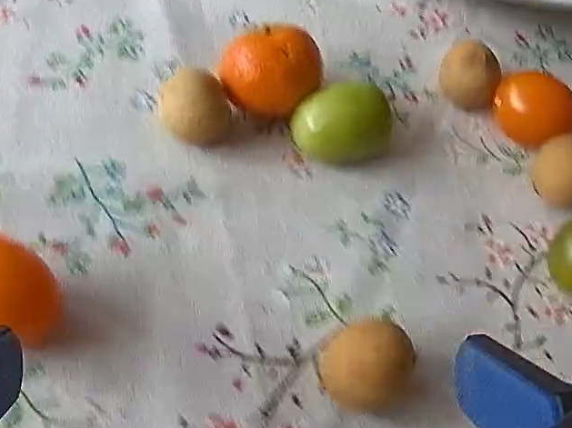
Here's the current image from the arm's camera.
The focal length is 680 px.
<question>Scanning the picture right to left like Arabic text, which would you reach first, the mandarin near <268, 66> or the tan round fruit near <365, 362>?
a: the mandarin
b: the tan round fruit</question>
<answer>b</answer>
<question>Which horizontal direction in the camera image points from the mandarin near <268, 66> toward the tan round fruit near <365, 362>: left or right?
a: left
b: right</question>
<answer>b</answer>
